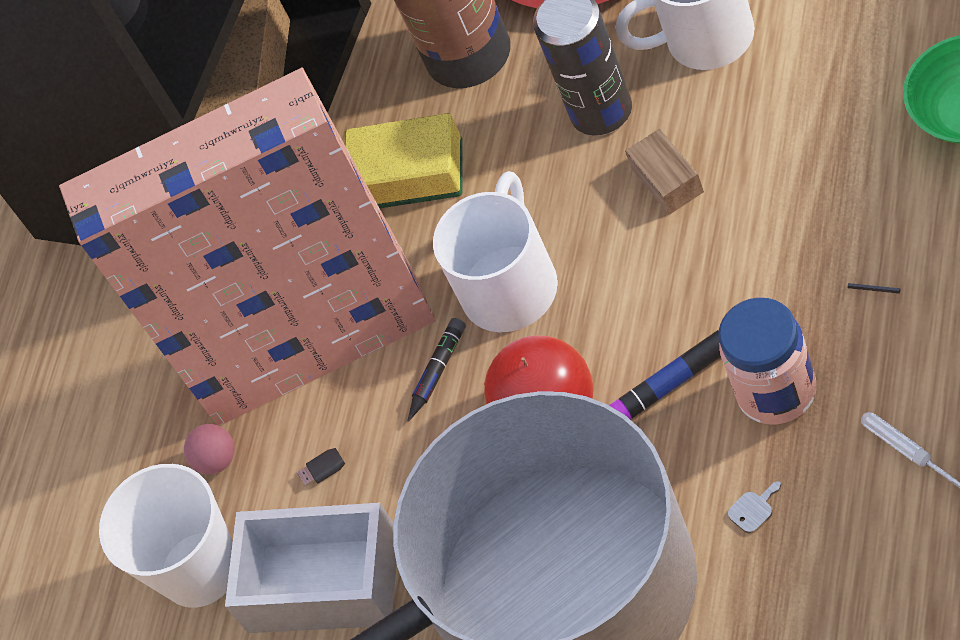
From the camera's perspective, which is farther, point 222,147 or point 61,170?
point 61,170

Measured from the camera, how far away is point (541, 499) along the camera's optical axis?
182.1 cm

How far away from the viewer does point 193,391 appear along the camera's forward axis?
6.192ft

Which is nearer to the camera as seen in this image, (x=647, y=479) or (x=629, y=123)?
(x=647, y=479)

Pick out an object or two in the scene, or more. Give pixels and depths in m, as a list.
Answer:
- bin (312, 568): 1.844 m

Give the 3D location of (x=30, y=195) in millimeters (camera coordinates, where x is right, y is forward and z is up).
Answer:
(-374, 2009, 104)

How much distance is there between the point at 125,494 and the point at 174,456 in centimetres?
11.1

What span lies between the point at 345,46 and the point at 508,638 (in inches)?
22.87

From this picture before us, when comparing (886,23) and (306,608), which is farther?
(886,23)

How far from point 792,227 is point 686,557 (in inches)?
12.25

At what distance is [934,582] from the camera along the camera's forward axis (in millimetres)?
1710

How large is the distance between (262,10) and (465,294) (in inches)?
13.91

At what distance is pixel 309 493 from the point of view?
1.882 metres

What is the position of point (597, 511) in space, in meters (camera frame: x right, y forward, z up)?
(0.088, 1.803, -0.143)

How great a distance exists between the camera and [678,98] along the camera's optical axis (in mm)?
1981

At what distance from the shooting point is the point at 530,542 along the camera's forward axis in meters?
1.805

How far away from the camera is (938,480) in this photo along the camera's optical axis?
174.8cm

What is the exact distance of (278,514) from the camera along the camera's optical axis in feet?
5.970
